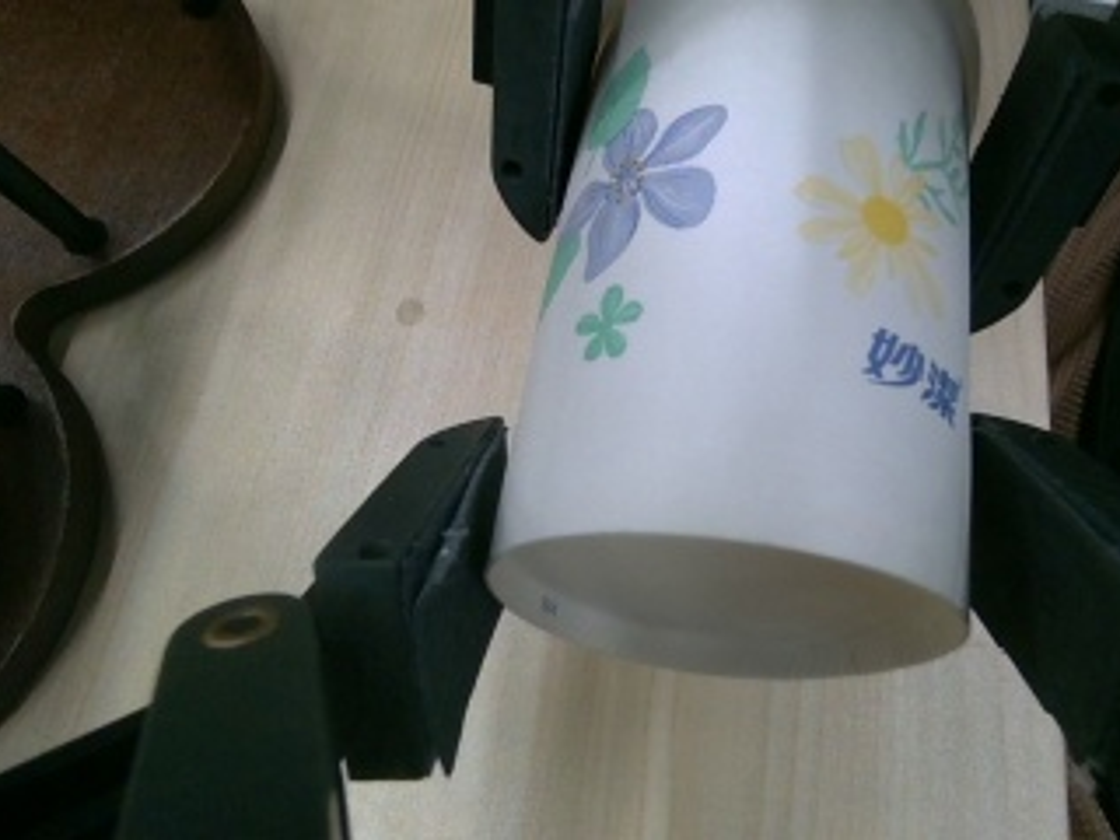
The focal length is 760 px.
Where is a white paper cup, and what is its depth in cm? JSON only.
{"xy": [736, 519], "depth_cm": 5.9}
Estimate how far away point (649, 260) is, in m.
0.07
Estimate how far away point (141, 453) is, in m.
0.15
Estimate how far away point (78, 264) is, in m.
0.15
